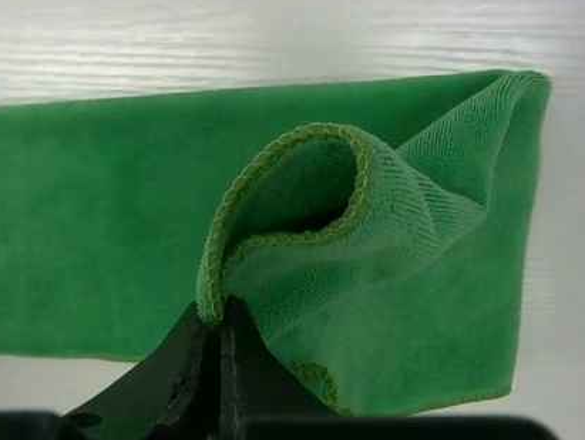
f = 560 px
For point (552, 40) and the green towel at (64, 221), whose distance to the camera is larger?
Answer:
The green towel at (64, 221).
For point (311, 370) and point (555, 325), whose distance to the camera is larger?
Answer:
Point (555, 325).
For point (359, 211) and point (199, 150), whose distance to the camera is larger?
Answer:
Point (199, 150).
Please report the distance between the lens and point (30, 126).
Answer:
28.5 cm.
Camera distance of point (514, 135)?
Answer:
26.6 cm.
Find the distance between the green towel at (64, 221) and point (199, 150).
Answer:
8.9 cm.
